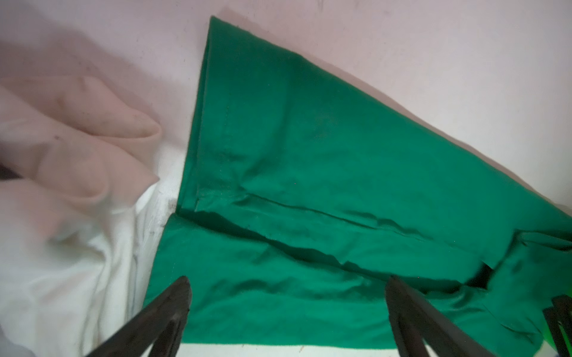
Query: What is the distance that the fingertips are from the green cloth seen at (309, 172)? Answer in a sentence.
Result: Right now, the green cloth seen at (309, 172) is 9 centimeters from the gripper tips.
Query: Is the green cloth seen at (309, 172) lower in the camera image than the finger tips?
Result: No.
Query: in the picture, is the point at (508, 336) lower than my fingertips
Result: Yes.
